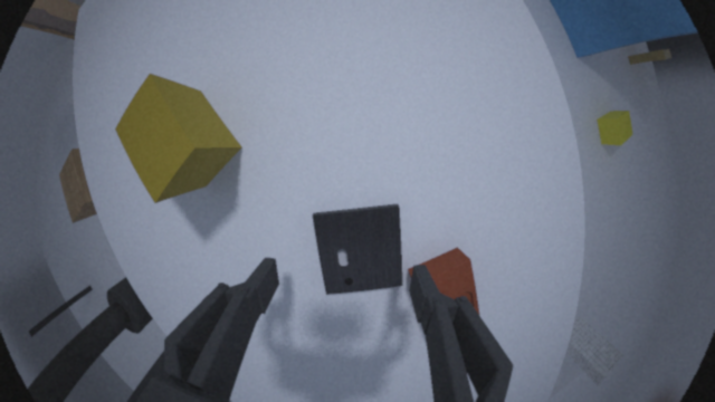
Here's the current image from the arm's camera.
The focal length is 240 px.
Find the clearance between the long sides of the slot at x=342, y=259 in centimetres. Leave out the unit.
1

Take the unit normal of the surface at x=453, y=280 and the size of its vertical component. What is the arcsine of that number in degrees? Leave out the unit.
90

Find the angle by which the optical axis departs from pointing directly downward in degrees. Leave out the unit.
12

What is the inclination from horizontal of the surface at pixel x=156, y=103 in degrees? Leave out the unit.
0

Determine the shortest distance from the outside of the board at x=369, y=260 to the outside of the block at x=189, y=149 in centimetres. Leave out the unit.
9

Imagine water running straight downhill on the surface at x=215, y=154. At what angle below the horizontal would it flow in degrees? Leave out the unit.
90

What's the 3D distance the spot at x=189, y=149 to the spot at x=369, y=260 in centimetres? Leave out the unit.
18

